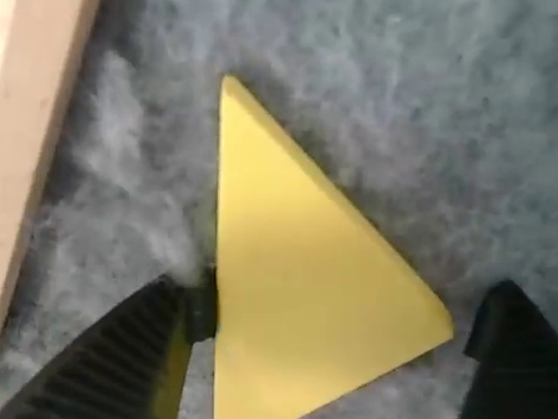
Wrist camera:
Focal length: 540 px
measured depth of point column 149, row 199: 11 cm.
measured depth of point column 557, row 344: 10 cm.
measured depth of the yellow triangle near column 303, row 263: 11 cm.
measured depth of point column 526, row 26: 9 cm.
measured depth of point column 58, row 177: 10 cm.
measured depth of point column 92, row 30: 9 cm.
